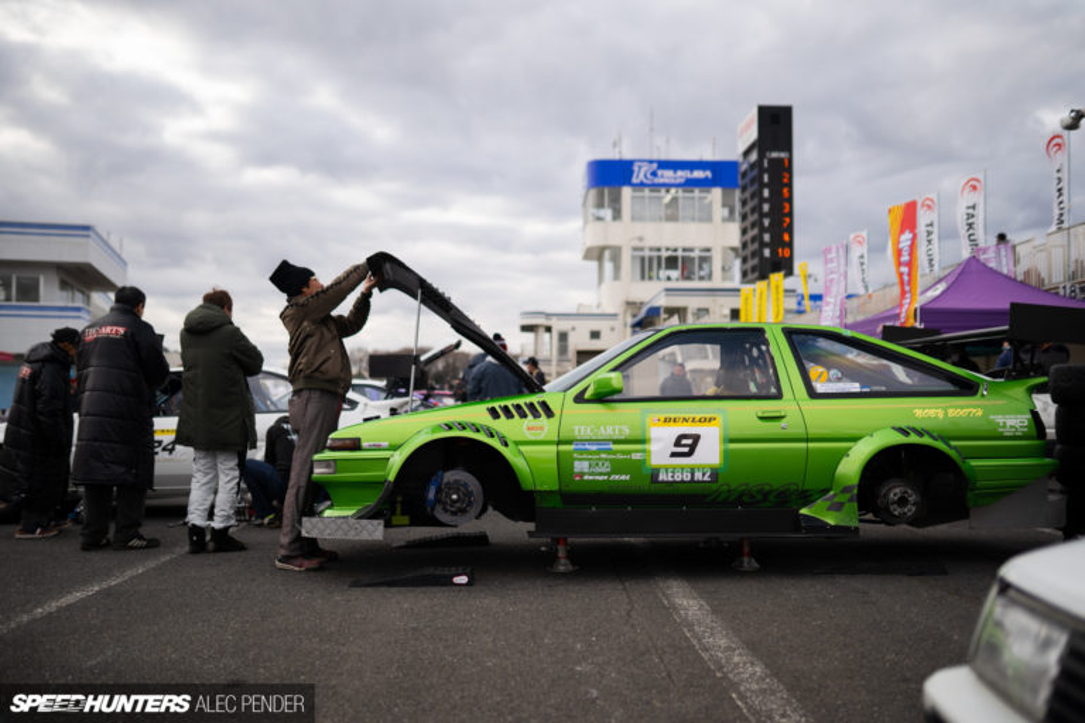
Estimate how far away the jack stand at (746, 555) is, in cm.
469.5
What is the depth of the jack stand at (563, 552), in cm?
469.1
